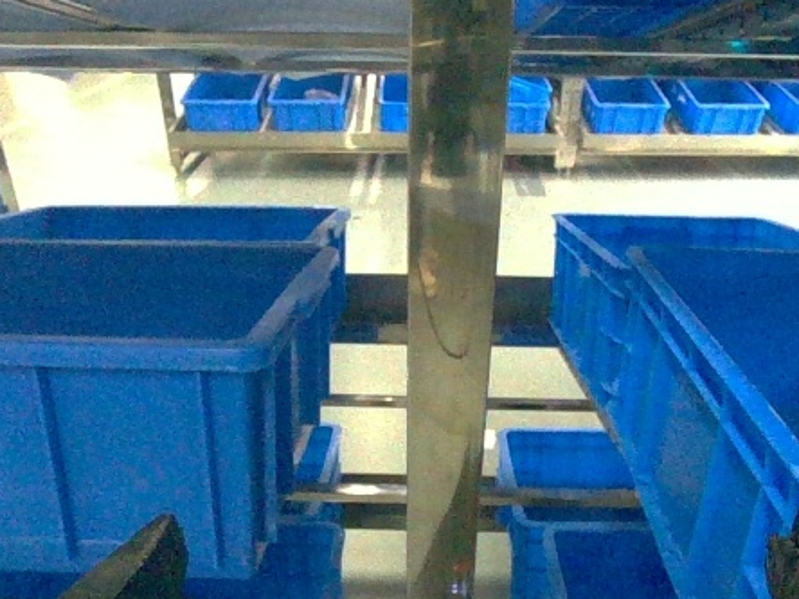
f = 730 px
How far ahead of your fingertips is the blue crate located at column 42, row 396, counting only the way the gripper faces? 11.5 in
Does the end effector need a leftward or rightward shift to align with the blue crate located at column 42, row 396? Left
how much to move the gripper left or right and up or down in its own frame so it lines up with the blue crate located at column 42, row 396 Left by 9.5 in, then down by 6.8 in
